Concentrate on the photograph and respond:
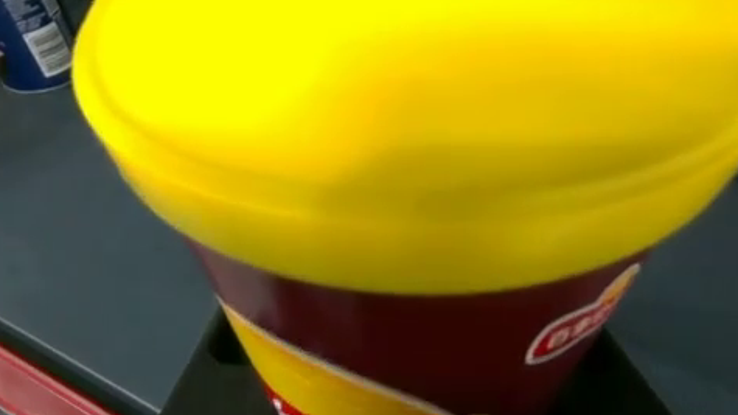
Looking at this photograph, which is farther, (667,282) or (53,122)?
(53,122)

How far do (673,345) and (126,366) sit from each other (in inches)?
10.54

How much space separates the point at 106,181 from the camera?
321 mm

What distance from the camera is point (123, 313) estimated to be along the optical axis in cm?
25.6

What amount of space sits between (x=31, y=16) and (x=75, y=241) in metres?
0.17

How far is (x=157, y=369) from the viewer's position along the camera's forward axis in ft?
0.77

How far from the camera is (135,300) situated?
0.26m

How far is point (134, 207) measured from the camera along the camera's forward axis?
308mm

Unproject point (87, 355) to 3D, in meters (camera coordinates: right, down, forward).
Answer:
(-0.136, 0.072, 0.239)

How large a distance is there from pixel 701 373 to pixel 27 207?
0.38m

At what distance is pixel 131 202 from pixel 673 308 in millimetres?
313

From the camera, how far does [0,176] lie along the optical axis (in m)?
0.32

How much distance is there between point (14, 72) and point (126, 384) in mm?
266

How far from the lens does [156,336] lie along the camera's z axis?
248mm

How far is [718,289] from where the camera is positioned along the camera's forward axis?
0.28 m

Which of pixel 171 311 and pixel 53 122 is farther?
pixel 53 122

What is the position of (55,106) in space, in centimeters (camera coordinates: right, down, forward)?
(-22.9, -7.4, 37.1)

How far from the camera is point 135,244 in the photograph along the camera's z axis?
28.8 cm

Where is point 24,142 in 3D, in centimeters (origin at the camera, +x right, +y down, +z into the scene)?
(-23.5, -4.4, 34.4)
